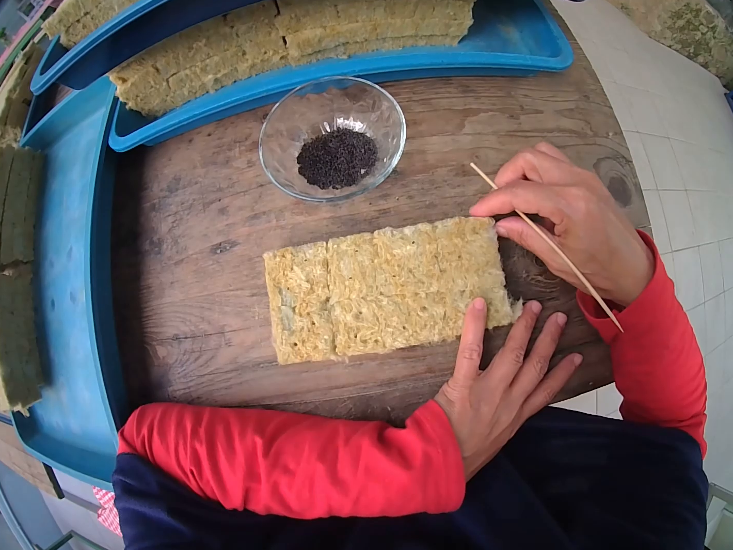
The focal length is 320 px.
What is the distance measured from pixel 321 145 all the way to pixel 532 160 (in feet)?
0.48

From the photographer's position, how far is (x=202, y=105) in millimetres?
182

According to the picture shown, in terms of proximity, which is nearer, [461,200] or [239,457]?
[239,457]

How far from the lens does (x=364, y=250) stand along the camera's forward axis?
0.647 feet

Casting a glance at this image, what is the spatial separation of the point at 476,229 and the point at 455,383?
10.0 centimetres

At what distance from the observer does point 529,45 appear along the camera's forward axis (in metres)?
0.22

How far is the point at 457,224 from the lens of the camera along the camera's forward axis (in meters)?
0.20

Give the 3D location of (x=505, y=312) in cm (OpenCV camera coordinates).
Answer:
(9.0, 2.4, 19.2)

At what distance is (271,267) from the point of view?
19.8 cm

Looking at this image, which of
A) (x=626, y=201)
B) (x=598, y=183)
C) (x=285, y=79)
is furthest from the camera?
(x=626, y=201)

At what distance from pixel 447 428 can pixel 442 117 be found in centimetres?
22.5

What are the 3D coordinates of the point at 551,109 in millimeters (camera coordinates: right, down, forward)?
(164, -154, 223)

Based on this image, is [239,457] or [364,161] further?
[364,161]

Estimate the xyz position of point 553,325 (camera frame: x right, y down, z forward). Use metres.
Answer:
(0.135, 0.036, 0.199)

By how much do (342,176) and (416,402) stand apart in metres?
0.17

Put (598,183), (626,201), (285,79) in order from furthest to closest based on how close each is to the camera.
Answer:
(626,201)
(285,79)
(598,183)

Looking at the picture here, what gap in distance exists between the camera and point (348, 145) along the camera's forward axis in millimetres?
217

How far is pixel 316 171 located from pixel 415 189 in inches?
2.84

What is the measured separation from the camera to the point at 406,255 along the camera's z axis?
0.20m

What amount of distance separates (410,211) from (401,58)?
0.11m

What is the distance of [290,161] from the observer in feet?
0.68

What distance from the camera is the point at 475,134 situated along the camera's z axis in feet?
0.73
